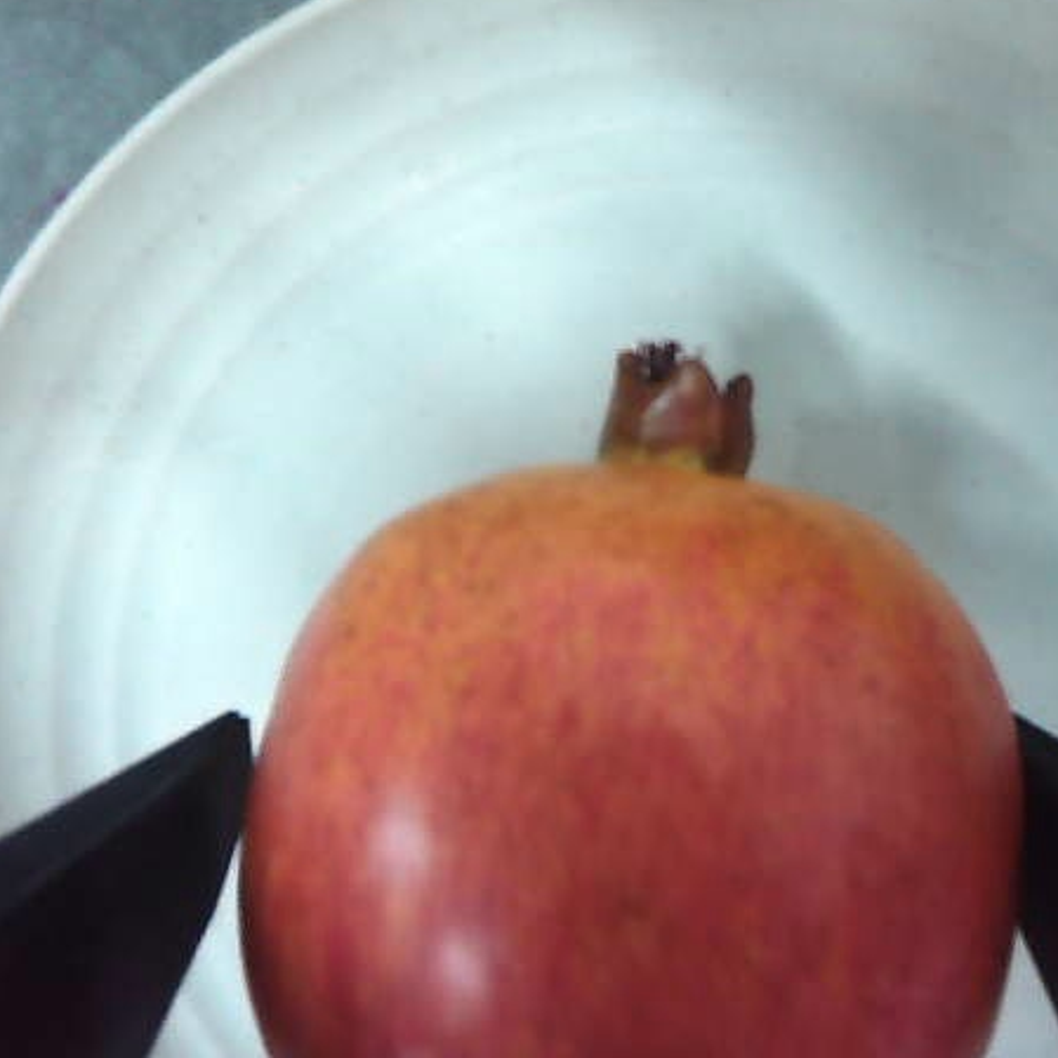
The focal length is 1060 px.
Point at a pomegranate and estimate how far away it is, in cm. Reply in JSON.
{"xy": [632, 752], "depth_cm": 7.9}
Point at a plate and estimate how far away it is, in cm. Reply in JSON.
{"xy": [312, 279], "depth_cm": 14.6}
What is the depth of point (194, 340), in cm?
14.5
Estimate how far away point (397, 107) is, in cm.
13.4
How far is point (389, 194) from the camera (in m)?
0.14
